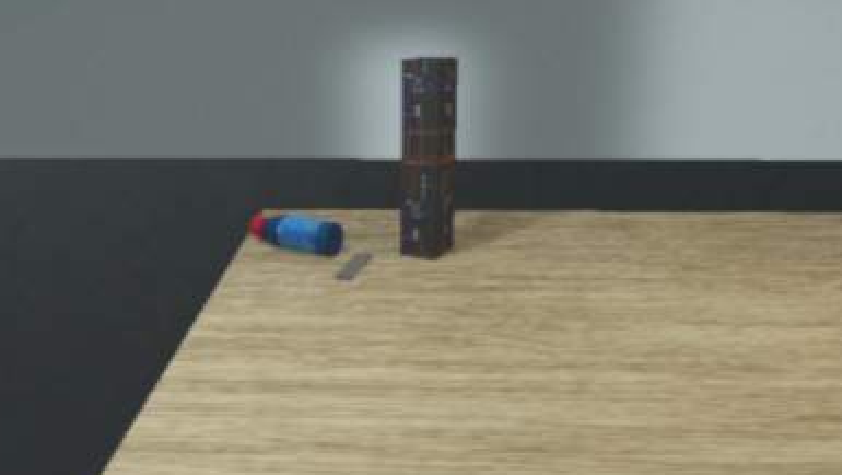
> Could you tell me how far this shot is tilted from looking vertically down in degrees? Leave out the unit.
73
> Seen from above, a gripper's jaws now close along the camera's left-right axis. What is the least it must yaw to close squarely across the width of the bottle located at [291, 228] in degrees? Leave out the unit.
63
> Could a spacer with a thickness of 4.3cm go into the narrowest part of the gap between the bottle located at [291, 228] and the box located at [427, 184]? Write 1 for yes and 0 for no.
1
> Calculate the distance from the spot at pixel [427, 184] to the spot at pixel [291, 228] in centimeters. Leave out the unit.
18.1
